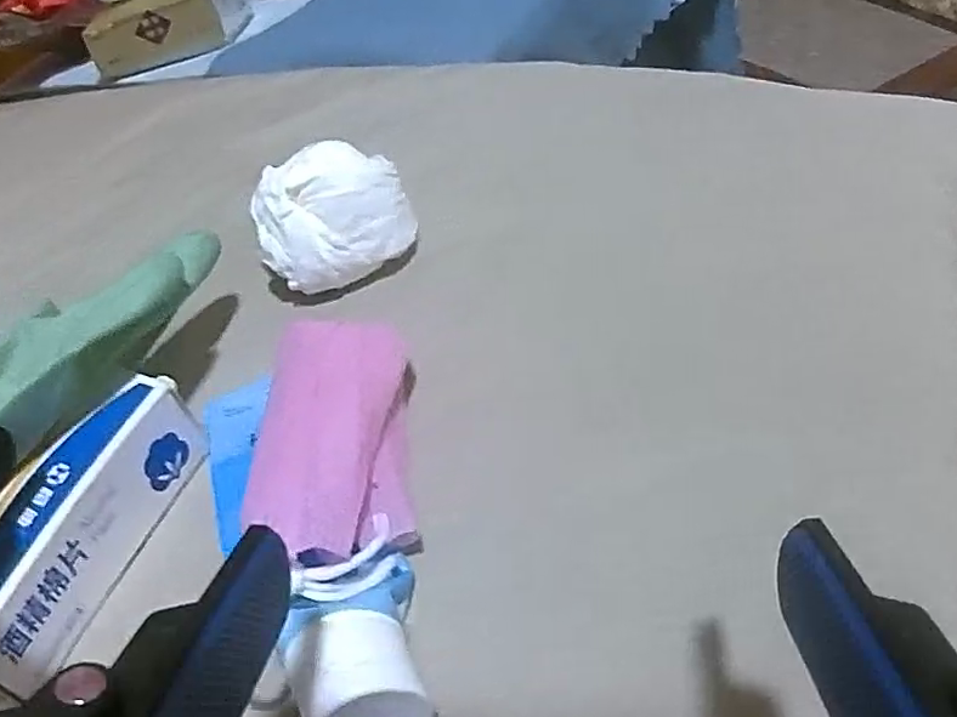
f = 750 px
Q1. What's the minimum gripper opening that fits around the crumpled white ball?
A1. 2.2 inches.

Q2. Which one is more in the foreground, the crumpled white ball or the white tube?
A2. The white tube.

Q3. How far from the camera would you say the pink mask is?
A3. 7.2 inches.

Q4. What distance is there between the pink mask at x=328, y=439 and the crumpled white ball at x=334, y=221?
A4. 3.7 inches.

